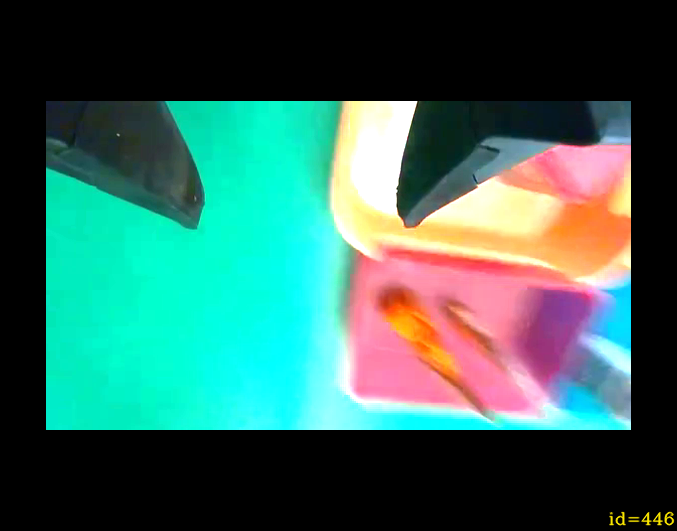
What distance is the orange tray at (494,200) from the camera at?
28.1 cm
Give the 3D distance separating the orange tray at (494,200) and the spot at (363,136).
12.4 cm
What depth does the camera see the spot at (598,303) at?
24.9 cm
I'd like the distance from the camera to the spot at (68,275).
30.1 cm
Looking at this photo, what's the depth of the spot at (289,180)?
27.5 cm
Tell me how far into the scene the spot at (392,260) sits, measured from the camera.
23.0 cm
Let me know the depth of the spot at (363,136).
25.9 cm
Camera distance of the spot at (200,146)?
26.2 cm
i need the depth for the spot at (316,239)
29.5 cm
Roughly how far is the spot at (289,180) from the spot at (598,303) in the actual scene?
26.0 cm
